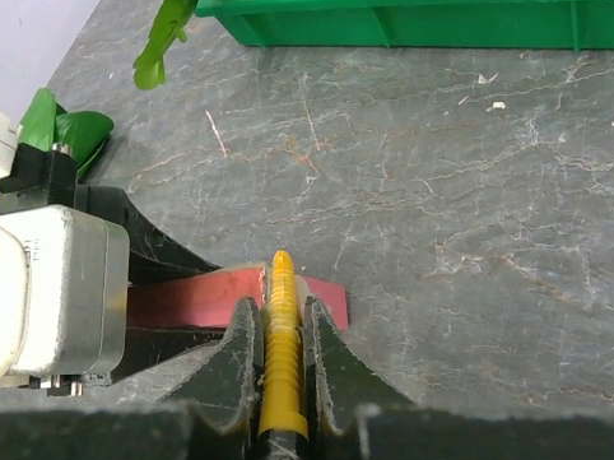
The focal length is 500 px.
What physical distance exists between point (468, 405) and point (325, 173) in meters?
0.179

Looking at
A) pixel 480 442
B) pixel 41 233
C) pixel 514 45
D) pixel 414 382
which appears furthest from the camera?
pixel 514 45

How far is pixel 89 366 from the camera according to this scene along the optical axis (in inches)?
4.85

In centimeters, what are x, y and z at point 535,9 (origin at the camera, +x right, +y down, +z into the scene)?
(12.4, -12.0, 27.8)

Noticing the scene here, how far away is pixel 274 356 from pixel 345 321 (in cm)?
17.9

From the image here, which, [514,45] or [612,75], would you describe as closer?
[612,75]

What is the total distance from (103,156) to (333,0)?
0.962 ft

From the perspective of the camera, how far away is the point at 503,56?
0.322m

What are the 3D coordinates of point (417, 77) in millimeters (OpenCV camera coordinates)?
(76, -105, 349)

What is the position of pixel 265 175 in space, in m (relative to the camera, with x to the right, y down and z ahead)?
(-0.031, -0.041, 0.378)

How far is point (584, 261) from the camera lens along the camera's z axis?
243mm

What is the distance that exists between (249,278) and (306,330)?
0.355 feet

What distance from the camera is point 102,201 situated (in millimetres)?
177

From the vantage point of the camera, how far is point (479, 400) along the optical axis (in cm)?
23.6

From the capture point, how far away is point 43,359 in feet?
0.367

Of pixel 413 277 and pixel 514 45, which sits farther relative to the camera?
pixel 514 45

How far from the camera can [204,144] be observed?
0.433 metres

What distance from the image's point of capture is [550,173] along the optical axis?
271 millimetres

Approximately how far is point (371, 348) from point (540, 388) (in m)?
0.086

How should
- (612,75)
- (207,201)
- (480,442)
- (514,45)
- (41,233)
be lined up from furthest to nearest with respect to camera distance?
1. (207,201)
2. (514,45)
3. (612,75)
4. (41,233)
5. (480,442)

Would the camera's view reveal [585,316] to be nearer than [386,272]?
Yes

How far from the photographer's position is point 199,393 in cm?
8.2

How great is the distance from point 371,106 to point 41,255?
0.919 ft
